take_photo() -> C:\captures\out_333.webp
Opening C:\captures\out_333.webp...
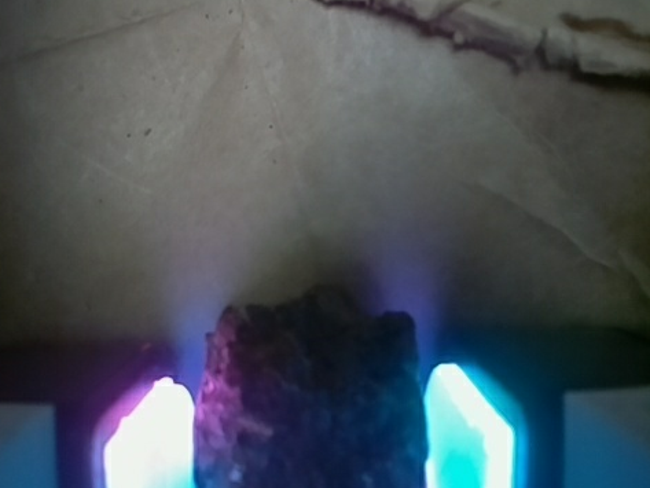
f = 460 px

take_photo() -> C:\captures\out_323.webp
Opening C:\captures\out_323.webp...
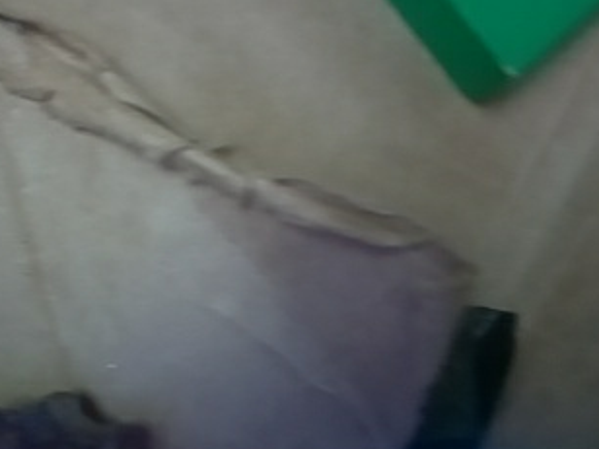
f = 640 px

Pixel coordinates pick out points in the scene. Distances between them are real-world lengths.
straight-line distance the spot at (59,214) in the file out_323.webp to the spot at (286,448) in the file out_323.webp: 5.7 centimetres
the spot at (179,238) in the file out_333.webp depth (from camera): 7.9 centimetres
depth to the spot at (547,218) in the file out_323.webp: 11.3 centimetres
